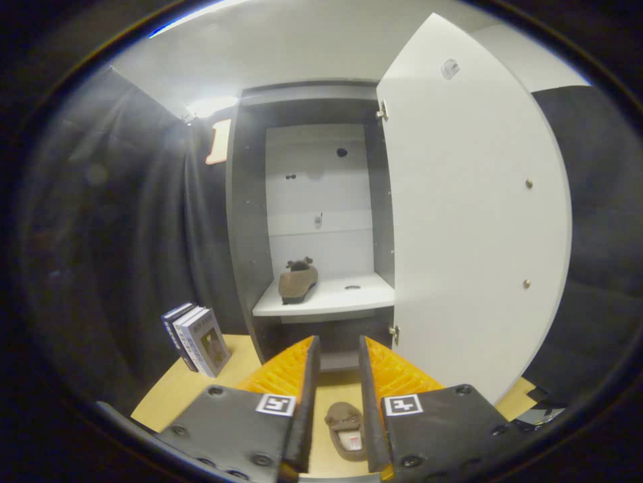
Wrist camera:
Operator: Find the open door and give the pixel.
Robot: column 473, row 221
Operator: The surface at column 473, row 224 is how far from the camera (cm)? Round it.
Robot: 20
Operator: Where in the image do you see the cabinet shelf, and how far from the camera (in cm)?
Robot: column 347, row 298, 50 cm
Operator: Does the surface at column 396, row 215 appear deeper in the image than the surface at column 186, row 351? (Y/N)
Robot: N
